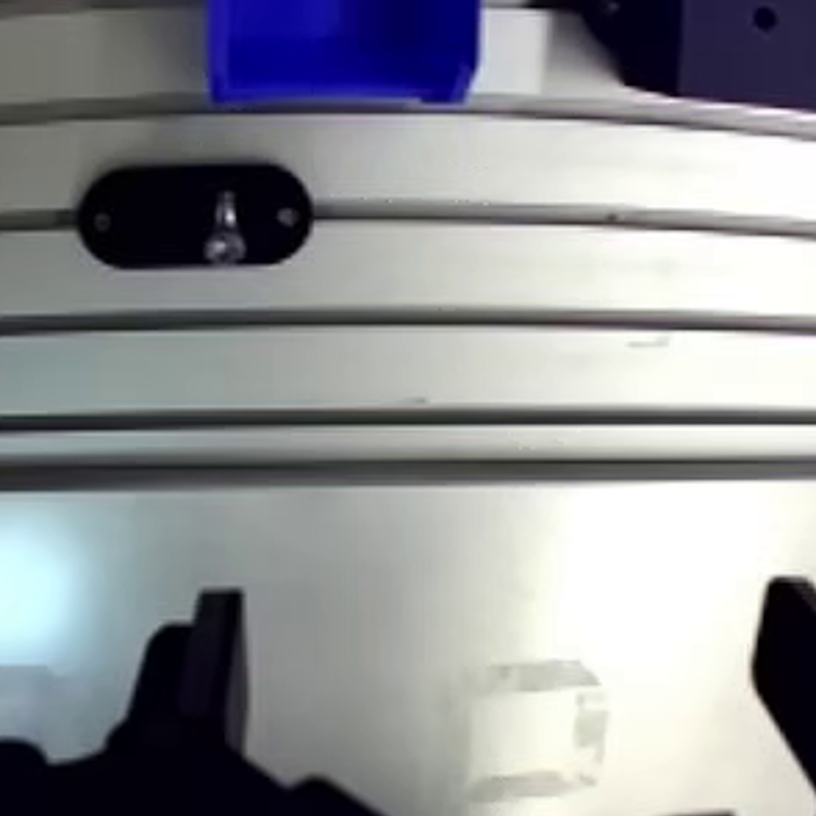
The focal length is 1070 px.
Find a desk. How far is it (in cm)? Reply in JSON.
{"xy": [401, 373], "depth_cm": 50.4}
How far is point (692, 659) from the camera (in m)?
0.57
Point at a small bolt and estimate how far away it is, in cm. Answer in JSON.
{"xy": [223, 223], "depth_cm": 43.4}
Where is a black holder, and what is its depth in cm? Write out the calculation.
Location: (142, 217)
Edge pixels: (76, 219), (311, 211)
Size in pixels = sqrt((311 - 76)^2 + (219 - 211)^2) = 235 px
True size ≈ 10.5 cm
Distance = focal length * true size / size in pixels = 1070 * 10.5 / 235 = 47.8 cm
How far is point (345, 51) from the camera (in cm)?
43.0
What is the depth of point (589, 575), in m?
0.55
